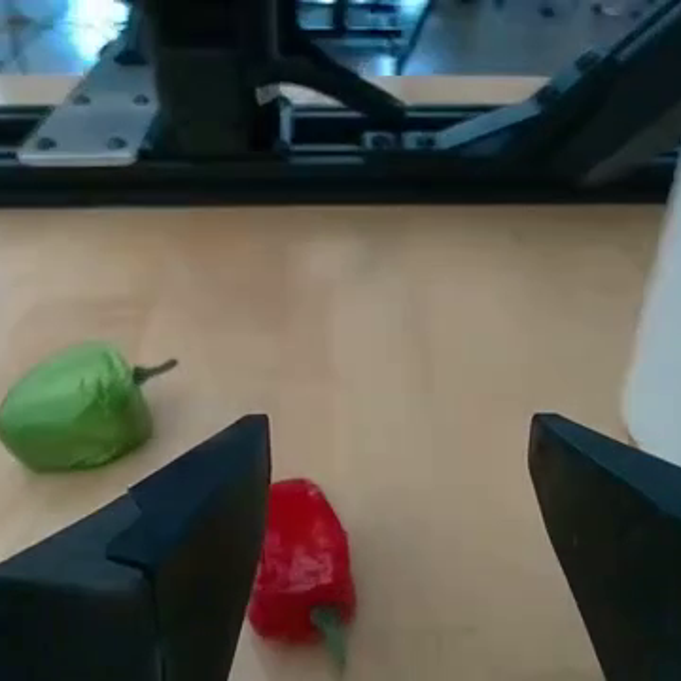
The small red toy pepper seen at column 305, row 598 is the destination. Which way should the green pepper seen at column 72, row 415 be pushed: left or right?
right

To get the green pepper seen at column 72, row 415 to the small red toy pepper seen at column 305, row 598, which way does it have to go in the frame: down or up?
down

